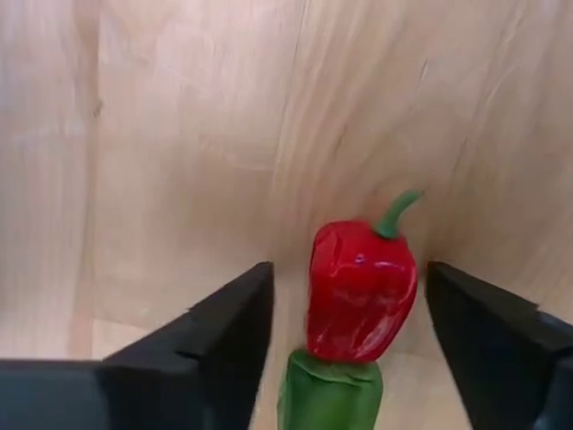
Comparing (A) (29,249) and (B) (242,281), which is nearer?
(B) (242,281)

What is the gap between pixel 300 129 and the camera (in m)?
0.100

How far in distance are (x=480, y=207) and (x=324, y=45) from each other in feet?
0.196

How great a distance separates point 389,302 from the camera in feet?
0.297

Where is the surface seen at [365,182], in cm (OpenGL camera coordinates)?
(2.2, 0.9, -10.3)

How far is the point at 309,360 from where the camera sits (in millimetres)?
103

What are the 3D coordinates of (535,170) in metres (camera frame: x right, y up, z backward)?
(0.067, 0.012, -0.099)

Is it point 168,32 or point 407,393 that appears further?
point 407,393

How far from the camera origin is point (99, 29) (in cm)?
9.5

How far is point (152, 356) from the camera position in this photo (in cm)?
6.0

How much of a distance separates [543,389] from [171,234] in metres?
0.093

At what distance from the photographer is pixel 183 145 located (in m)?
0.103

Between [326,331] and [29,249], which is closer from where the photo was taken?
[326,331]

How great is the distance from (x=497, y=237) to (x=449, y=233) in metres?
0.014

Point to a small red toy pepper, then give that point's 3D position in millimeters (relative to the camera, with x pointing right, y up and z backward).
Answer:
[362, 290], at (18, -18, -90)

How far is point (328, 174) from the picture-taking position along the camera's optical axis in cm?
10.3

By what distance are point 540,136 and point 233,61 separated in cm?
8.1

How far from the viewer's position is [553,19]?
87mm
